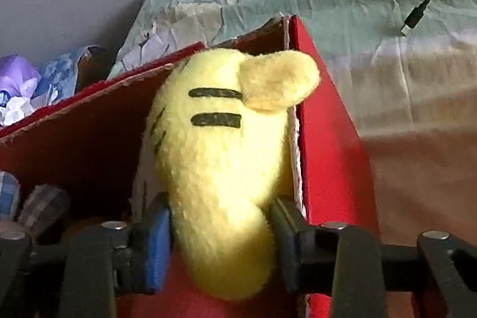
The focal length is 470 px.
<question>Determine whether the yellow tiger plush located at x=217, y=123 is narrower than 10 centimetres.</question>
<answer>Yes.</answer>
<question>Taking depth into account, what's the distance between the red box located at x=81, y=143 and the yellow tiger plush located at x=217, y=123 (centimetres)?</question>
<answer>16.6 centimetres.</answer>
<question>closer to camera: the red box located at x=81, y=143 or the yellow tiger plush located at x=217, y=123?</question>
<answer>The yellow tiger plush.</answer>
